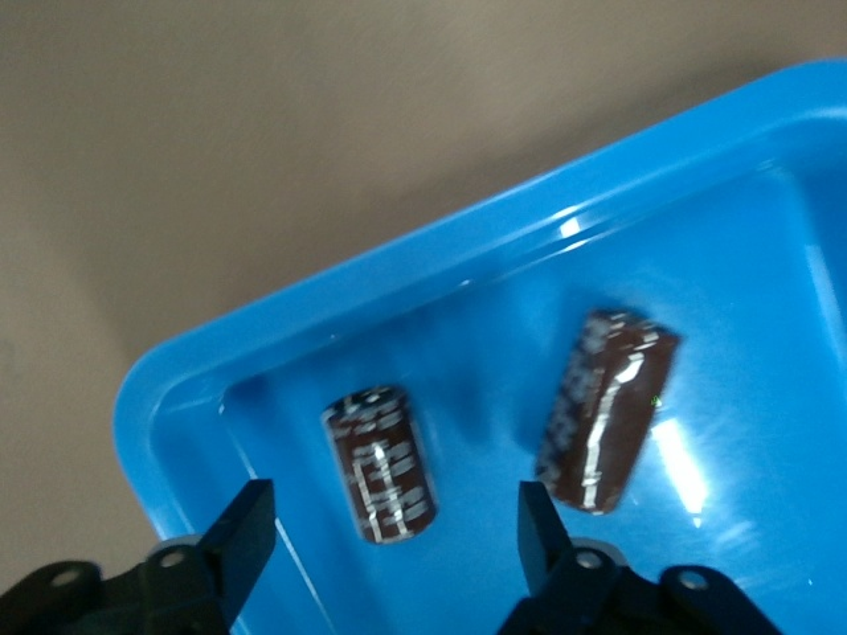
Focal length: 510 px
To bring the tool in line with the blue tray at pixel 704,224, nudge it right.
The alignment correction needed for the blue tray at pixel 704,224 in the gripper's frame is 100 millimeters to the right and 94 millimeters up.
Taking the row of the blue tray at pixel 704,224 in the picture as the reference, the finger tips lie below it.
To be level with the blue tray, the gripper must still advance 8 millimeters.
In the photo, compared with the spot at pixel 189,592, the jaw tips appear higher.
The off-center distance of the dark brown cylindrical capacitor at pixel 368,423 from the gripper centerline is 8 millimeters to the left.
